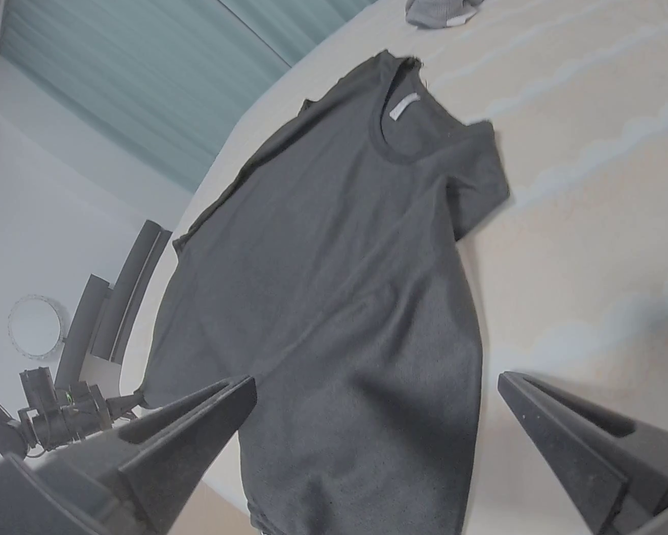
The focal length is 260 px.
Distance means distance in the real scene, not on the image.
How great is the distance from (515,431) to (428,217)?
4.31 inches

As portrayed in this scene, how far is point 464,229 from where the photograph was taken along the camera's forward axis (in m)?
0.122

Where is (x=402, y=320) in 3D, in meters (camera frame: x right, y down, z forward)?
(0.033, 0.026, 0.125)

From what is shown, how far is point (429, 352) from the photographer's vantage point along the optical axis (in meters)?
0.108

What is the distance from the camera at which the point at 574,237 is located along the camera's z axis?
8.3cm

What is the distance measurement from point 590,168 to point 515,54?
0.140 m

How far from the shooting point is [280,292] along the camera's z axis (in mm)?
214

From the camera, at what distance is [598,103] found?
0.280 feet

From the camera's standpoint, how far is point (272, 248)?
10.17 inches

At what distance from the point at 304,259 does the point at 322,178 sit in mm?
90

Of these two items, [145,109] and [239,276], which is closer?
[239,276]

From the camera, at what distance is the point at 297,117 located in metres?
0.365

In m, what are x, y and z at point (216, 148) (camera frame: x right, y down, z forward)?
(-0.960, -0.925, 1.927)

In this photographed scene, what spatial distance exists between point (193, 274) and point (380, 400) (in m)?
0.410

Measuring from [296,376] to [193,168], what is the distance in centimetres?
251.8

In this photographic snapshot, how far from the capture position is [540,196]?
9.9 cm

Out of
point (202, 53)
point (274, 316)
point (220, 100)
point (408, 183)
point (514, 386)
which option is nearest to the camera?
point (514, 386)

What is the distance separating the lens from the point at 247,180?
444mm

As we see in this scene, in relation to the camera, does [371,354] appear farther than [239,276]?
No

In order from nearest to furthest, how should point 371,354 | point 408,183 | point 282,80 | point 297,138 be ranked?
point 371,354
point 408,183
point 297,138
point 282,80

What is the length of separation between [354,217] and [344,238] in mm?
18

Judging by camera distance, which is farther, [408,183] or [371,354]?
[408,183]

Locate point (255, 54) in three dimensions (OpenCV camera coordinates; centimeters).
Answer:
(-50.0, -122.8, 126.0)
